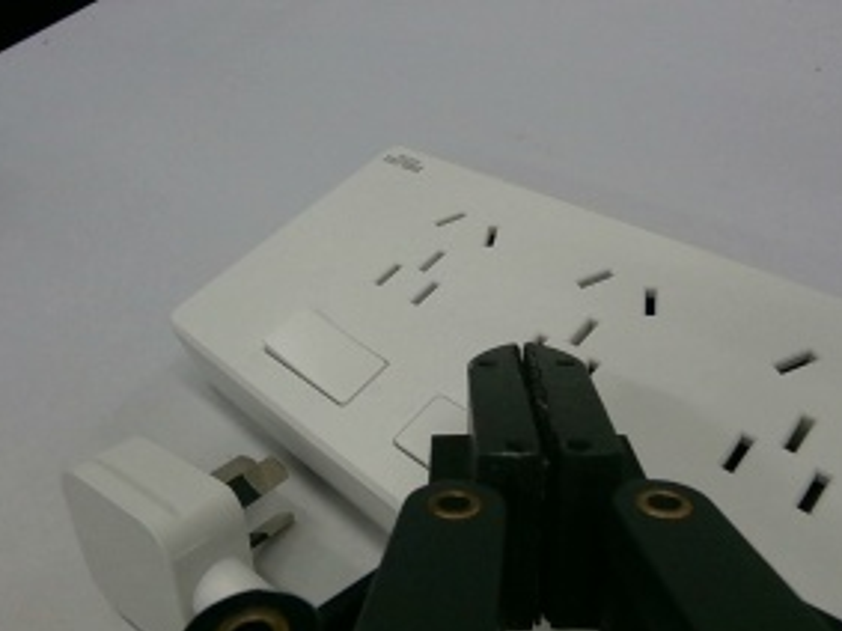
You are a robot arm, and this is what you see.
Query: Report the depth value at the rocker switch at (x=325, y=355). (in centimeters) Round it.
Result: I'd say 14 centimeters.
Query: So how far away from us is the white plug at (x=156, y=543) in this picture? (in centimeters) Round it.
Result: Approximately 11 centimeters.
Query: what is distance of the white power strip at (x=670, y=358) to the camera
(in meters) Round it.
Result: I'd estimate 0.12 meters.
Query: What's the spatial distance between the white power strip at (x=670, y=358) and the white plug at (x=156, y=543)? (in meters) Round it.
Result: approx 0.10 meters
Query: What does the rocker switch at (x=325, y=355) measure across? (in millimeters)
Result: Just about 13 millimeters.
